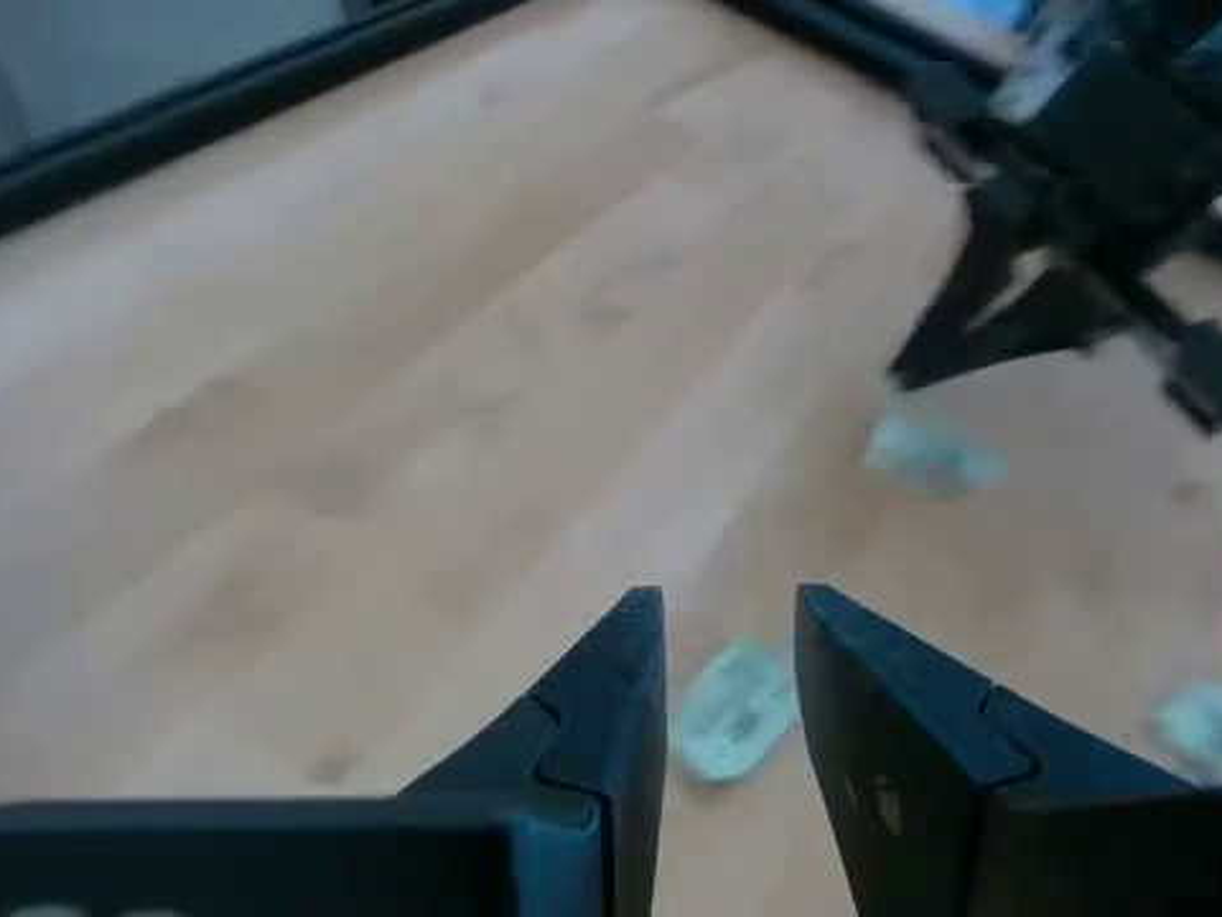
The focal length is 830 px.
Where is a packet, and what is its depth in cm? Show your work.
Position in the image: (731, 709)
Opposite edges: (696, 673), (773, 751)
Size in pixels = sqrt((773 - 696)^2 + (751 - 673)^2) = 110 px
True size: about 3.4 cm
Distance from the camera = focal length * true size / size in pixels = 830 * 3.4 / 110 = 25.7 cm
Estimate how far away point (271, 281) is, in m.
0.334
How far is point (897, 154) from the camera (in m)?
0.491
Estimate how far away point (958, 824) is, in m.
0.062
